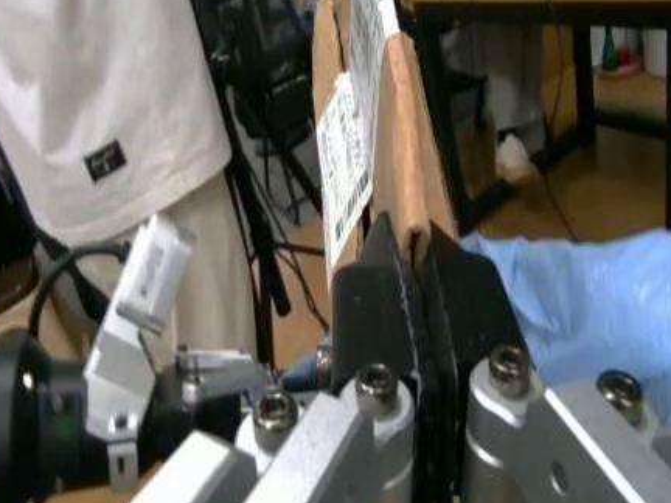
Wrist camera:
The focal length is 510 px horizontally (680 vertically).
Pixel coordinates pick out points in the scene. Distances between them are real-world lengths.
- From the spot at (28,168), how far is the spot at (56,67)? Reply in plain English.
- The segment joining the spot at (28,168) and the spot at (56,67) has a length of 0.13 m.
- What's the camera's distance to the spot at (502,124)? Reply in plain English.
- The image puts the spot at (502,124) at a depth of 1.75 m.
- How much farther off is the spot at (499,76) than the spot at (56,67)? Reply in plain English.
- Depth-wise, the spot at (499,76) exceeds the spot at (56,67) by 1.02 m.
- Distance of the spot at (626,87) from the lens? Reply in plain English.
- In camera coordinates, the spot at (626,87) has a depth of 2.35 m.
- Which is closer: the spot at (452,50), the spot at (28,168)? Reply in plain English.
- From the camera's viewpoint, the closer of the spot at (452,50) and the spot at (28,168) is the spot at (28,168).
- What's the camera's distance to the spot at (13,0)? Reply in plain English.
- The spot at (13,0) sits 0.64 m from the camera.
